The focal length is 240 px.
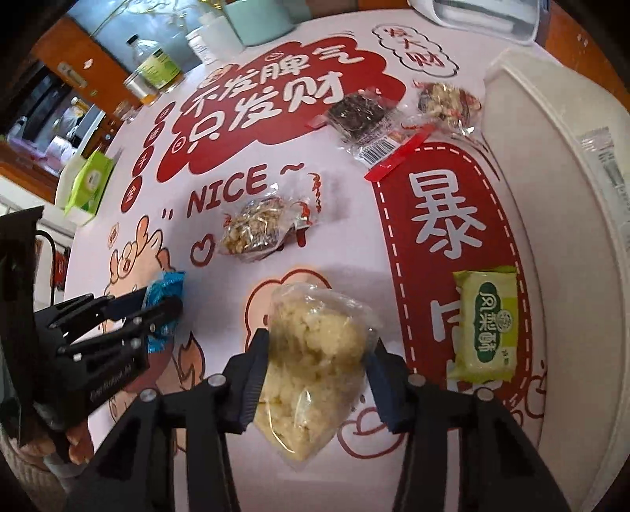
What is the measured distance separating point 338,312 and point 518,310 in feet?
0.39

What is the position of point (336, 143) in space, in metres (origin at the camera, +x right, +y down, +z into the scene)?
(0.017, -0.104, 0.177)

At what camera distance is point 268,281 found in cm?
16.3

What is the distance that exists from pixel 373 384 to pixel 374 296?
60mm

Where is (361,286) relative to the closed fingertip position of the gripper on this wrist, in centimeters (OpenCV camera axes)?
(2.7, -2.7, 1.6)

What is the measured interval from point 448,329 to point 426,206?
8.1 cm

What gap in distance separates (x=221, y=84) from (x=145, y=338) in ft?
1.23

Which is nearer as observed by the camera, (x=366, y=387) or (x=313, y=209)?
(x=366, y=387)

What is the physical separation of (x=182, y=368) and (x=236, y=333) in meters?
0.07

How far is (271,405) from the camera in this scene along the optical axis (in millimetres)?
113

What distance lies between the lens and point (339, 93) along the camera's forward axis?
19.4 centimetres

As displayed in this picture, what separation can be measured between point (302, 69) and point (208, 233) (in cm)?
24.0

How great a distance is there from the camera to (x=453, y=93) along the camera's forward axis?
12.8 centimetres

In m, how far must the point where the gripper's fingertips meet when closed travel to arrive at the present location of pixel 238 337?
0.06

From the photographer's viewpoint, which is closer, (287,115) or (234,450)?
(234,450)

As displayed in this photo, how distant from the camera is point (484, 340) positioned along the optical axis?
0.10m

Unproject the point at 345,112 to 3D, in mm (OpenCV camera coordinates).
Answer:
(24, -129, 164)

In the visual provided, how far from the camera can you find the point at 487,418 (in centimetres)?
5.2

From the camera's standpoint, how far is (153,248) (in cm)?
21.0

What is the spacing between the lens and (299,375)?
11.0cm

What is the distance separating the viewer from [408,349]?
5.03 inches

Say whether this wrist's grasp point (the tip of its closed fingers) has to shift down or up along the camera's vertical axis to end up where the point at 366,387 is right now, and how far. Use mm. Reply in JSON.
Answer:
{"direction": "down", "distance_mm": 32}

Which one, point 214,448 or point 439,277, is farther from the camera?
point 439,277

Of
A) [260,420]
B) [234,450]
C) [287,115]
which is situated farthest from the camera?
[287,115]

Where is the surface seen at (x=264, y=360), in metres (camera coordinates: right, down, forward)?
(-0.024, 0.041, 0.103)

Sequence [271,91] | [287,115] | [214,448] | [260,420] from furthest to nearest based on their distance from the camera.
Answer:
[271,91] → [287,115] → [260,420] → [214,448]

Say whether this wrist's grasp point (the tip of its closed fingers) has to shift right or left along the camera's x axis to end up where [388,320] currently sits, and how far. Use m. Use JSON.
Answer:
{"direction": "right", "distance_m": 0.042}
